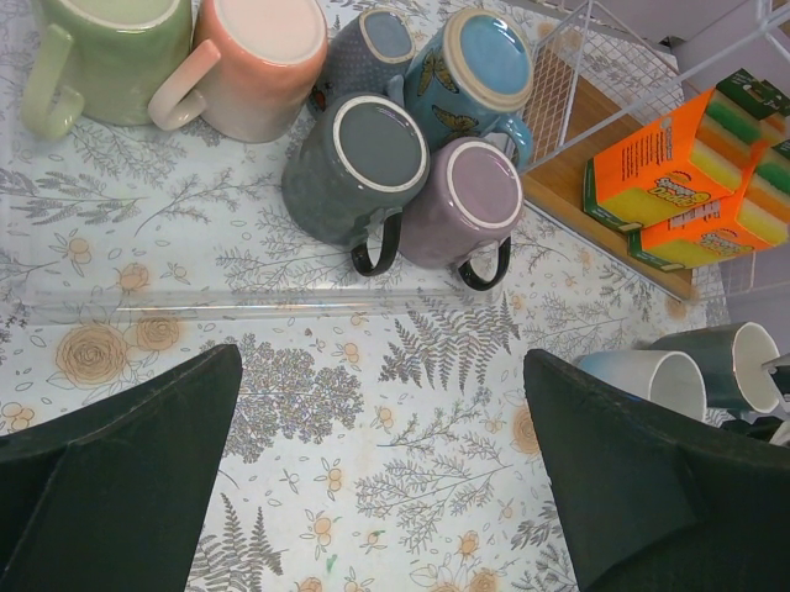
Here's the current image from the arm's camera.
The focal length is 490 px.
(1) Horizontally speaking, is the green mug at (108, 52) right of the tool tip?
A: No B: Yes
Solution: A
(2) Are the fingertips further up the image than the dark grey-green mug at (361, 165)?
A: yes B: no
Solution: B
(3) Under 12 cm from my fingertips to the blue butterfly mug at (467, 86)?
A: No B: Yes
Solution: A
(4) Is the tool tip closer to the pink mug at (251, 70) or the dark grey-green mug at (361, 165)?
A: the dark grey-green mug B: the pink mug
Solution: A
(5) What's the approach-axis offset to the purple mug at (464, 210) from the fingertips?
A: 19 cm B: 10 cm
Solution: A
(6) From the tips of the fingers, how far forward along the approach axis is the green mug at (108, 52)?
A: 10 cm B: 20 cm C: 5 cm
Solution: B
